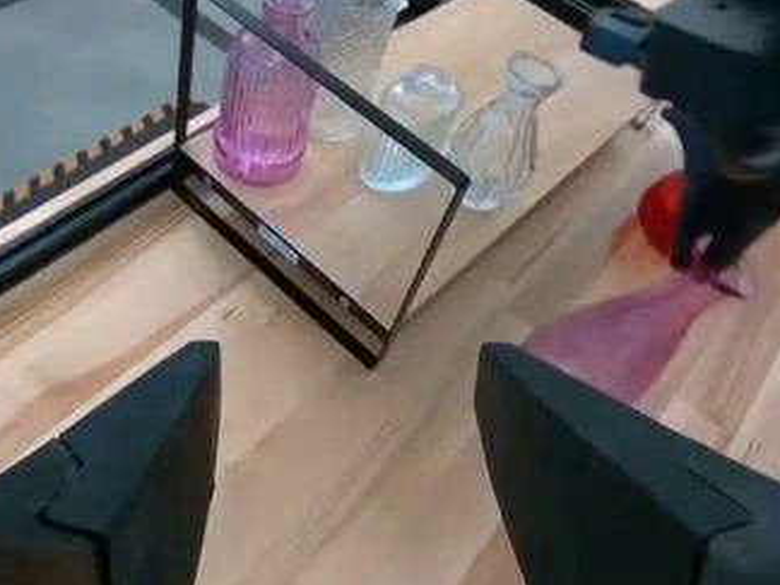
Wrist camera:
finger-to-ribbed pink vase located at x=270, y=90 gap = 38.9 cm
